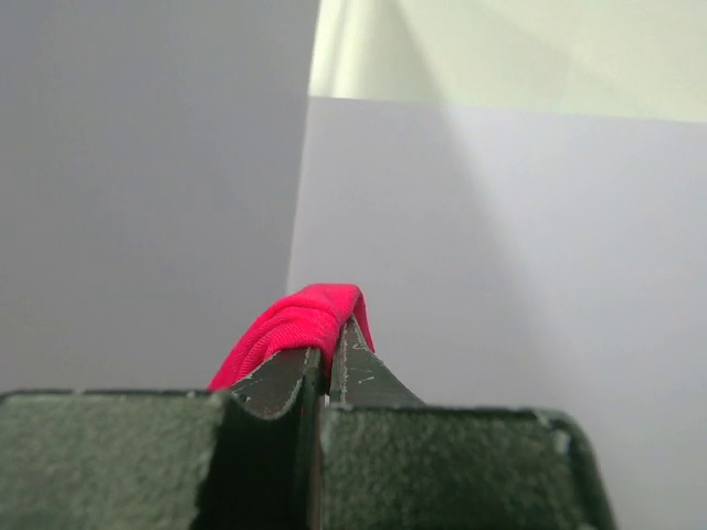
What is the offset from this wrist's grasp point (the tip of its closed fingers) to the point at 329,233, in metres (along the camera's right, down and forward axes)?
(-0.033, -0.078, 0.615)

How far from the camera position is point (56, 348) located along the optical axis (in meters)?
0.49

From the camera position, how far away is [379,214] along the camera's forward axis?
717mm

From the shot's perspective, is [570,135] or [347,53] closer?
[570,135]

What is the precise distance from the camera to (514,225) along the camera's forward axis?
61.9 cm

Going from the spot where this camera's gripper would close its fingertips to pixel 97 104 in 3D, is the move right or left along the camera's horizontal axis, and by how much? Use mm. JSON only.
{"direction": "left", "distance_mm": 273}

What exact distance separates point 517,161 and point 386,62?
1.006 feet

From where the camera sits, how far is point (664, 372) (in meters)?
0.54

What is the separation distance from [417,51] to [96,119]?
20.10 inches

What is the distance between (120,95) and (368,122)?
14.73 inches

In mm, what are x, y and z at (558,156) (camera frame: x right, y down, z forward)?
(283, -153, 588)

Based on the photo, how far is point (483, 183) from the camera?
0.64 meters

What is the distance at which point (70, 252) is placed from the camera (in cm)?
48.5

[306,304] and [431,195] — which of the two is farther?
[431,195]

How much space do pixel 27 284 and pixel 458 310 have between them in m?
0.55

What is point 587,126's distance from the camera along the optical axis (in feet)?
1.87

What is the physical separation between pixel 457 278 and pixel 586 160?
0.24 m

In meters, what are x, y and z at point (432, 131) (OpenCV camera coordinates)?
(0.125, -0.211, 0.670)

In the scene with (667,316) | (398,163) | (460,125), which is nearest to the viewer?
(667,316)

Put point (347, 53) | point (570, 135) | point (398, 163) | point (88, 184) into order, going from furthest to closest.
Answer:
point (347, 53), point (398, 163), point (570, 135), point (88, 184)

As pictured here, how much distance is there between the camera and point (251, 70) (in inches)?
25.47

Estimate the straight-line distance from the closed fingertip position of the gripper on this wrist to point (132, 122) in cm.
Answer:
47.7

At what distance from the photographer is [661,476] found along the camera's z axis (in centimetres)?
54.4

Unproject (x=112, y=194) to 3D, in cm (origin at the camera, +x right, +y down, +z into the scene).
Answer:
(-28.3, -8.6, 50.7)

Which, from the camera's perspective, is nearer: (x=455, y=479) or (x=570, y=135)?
(x=455, y=479)

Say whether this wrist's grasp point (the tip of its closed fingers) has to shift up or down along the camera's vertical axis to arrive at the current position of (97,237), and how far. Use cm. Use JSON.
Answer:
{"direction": "up", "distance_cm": 5.3}

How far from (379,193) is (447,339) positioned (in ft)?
0.85
